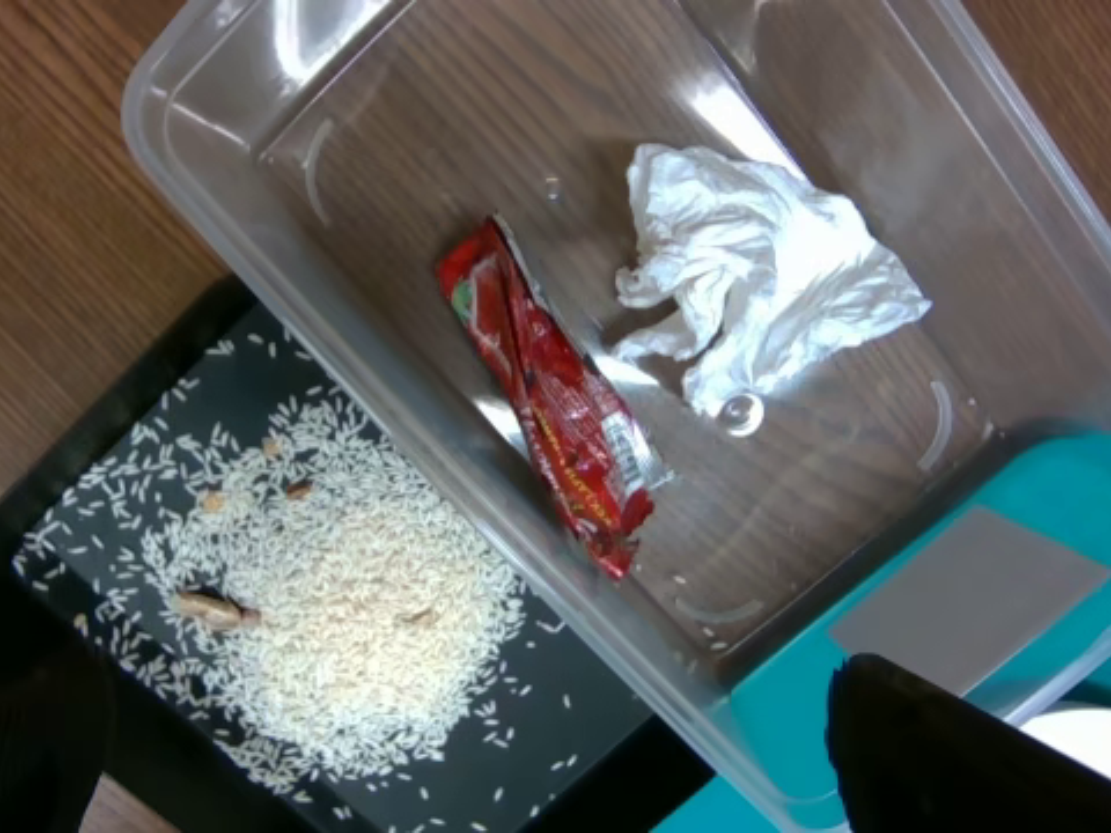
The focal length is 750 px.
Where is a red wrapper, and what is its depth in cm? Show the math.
Position in the image: (593, 459)
Endpoints: (464, 241), (633, 528)
Span in pixels = √((633 - 464)² + (528 - 241)²) = 333 px
Physical span ≈ 13.1 cm
Distance from the camera = focal length · physical span / span in pixels = 750 · 13.1 / 333 = 29.5 cm
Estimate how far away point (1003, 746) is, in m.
0.068
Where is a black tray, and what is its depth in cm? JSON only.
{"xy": [1, 614], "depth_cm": 29.6}
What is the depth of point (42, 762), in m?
0.080
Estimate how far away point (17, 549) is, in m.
0.307
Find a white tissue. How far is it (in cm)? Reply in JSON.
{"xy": [774, 267], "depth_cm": 24.6}
